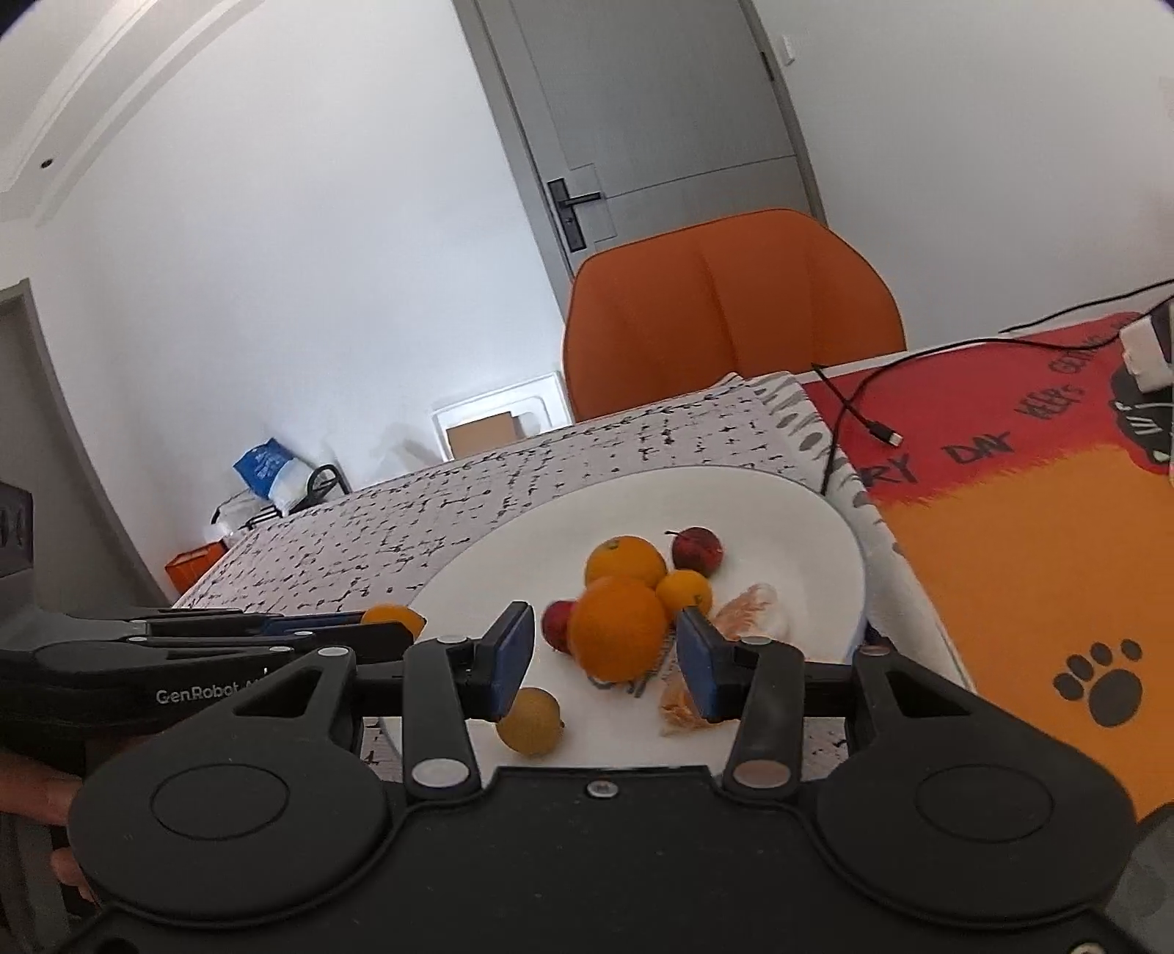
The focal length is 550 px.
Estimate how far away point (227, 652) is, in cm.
12.8
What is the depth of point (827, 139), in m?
1.212
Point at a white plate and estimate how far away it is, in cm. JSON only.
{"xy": [780, 534], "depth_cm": 23.8}
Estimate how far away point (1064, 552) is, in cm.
19.1
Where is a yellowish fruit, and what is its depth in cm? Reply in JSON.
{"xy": [532, 730], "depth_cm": 18.2}
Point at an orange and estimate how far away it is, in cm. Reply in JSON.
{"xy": [617, 627], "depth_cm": 19.2}
